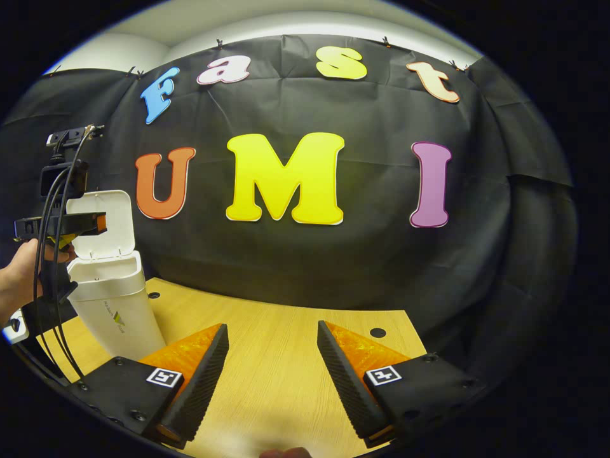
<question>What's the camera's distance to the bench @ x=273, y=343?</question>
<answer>49.0 cm</answer>
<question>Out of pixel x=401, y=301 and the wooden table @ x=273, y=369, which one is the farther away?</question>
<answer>pixel x=401, y=301</answer>
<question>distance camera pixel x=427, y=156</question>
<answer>52.7 cm</answer>
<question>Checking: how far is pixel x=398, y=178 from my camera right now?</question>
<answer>55.6 cm</answer>
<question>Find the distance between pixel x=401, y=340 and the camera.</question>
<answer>50.5 cm</answer>
